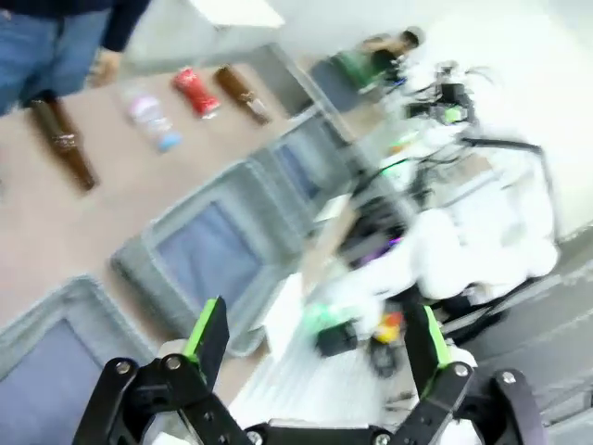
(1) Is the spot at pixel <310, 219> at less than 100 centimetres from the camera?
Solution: Yes.
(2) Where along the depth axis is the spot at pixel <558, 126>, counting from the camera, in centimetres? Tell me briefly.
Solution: The estimated depth of the spot at pixel <558, 126> from the camera is 230.9 centimetres.
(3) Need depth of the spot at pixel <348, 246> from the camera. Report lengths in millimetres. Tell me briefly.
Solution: The distance from the camera to the spot at pixel <348, 246> is 2245 millimetres.
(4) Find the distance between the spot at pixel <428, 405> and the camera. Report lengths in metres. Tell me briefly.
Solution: From the viewpoint of this photo, the spot at pixel <428, 405> is 0.079 metres away.
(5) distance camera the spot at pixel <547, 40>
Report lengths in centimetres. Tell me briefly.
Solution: From the viewpoint of this photo, the spot at pixel <547, 40> is 200.8 centimetres away.
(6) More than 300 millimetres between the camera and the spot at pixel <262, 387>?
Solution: Yes.
